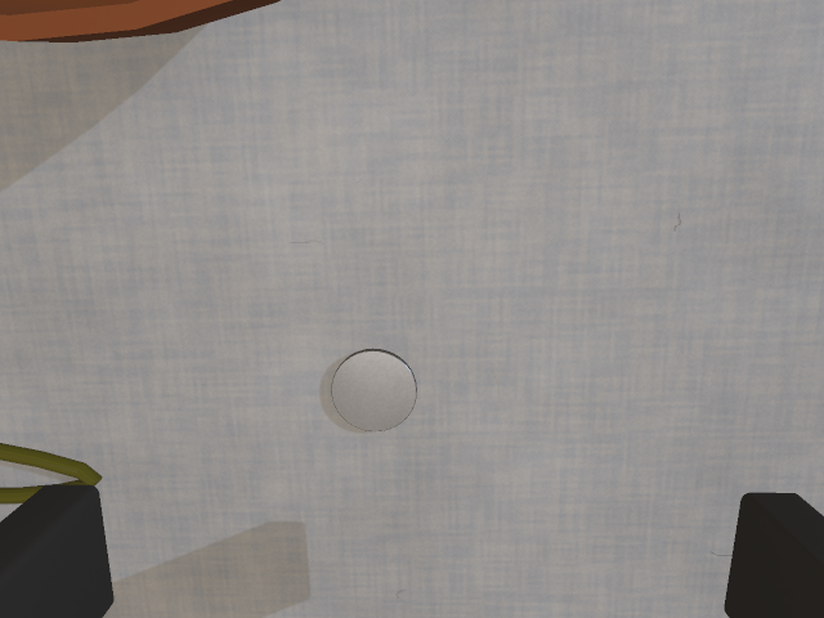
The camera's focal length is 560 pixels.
1. fingertips to the spot at (578, 267) under 200 millimeters? Answer in JSON.
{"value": true}
2. How far must the end effector move forward until its tips are level with the coin, in millimetres? A rough figure will do. Answer in JSON.
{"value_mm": 50}
3. to get to the spot at (398, 12), which way does the gripper go and how far on each axis
Report lengths in millimetres. A rough figure will do. Answer in JSON. Positive means right and up and forward.
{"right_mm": -5, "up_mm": 97, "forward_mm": 54}
